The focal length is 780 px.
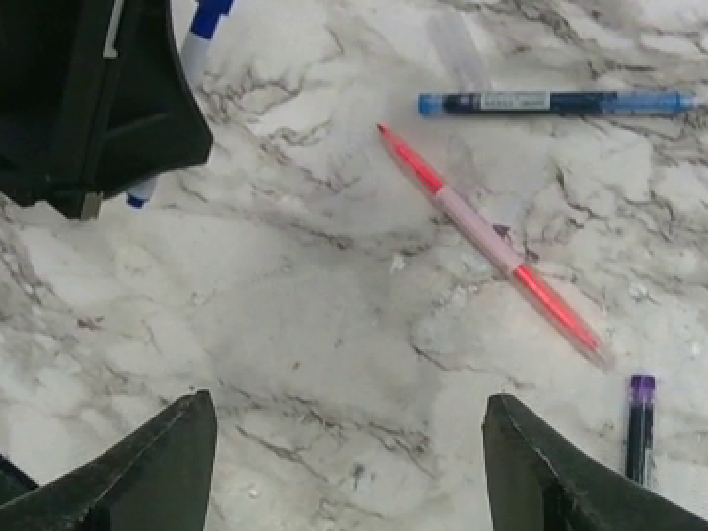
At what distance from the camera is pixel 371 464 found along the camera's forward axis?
12.72 inches

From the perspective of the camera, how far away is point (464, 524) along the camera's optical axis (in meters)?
0.31

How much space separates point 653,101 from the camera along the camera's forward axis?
12.74 inches

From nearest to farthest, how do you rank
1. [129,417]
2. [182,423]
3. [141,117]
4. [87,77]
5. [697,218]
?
[182,423] → [87,77] → [141,117] → [697,218] → [129,417]

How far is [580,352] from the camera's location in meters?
0.31

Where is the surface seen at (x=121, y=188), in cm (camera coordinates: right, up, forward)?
(-7.8, 2.6, 26.4)

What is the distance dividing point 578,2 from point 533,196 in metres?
0.09

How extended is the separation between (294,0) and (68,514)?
0.34m

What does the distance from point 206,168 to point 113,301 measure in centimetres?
7.8

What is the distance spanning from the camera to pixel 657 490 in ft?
0.96

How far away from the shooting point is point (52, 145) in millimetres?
212

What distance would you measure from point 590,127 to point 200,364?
0.20 metres

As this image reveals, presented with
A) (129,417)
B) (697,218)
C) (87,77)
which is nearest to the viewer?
(87,77)

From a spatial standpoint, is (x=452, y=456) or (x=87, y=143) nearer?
(x=87, y=143)

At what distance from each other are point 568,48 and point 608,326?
0.13 m

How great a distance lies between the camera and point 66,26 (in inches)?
7.90

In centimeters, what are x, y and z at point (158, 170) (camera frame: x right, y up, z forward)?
(-7.1, 3.4, 28.7)

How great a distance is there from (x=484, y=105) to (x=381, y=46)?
0.06 meters

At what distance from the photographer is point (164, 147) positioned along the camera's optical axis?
0.28 m

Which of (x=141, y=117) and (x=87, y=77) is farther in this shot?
(x=141, y=117)

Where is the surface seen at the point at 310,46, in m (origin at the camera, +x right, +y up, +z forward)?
(-0.021, 0.105, 0.380)

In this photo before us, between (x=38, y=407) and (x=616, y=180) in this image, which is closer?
(x=616, y=180)

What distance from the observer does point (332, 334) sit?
342 mm
